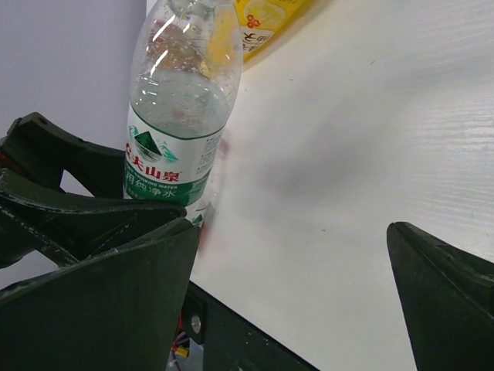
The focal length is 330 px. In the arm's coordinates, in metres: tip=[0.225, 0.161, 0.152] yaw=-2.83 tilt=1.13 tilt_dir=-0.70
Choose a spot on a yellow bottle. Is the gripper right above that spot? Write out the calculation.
Yellow bottle: at (264, 15)
Spot straight below the gripper: (440, 210)
Error right in the picture ≈ -0.162 m
Error up in the picture ≈ 0.190 m
Picture right, in the arm's axes = (cos(yaw), sin(yaw)) = (cos(-2.83), sin(-2.83)) = (-0.952, -0.307)
Picture up, in the arm's axes = (-sin(yaw), cos(yaw)) = (0.307, -0.952)
Move = error right × picture right + error up × picture up = -0.162 × (-0.952, -0.307) + 0.190 × (0.307, -0.952) = (0.213, -0.131) m
New position = tip + move = (0.225, 0.161) + (0.213, -0.131) = (0.438, 0.030) m
Distance to move = √(0.213² + (-0.131)²) = 0.250 m
Lined up (within 0.02 m)? 0.250 ≥ 0.02, so no
